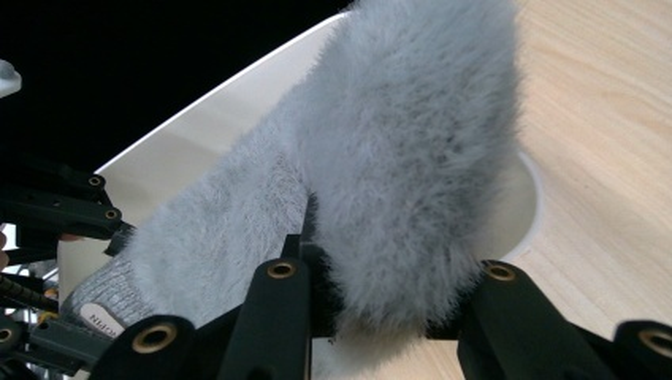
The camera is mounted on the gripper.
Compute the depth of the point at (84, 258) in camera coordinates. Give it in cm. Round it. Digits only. 26
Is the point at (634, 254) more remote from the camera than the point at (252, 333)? Yes
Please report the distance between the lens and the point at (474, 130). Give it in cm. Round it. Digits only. 7
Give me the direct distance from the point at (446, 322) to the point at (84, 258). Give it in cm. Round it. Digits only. 29
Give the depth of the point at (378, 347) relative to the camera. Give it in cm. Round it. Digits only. 8
